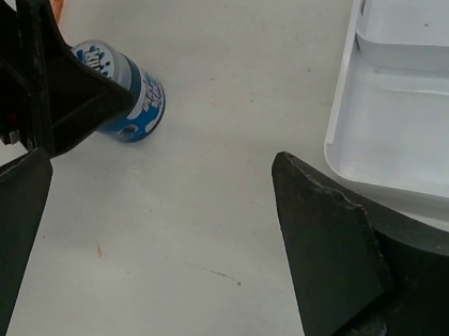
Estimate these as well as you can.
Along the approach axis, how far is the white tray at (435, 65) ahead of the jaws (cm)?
10.5 centimetres.

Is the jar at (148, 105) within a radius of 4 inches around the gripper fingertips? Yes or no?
No.

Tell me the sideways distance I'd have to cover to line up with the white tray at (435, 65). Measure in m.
0.164 metres to the right.

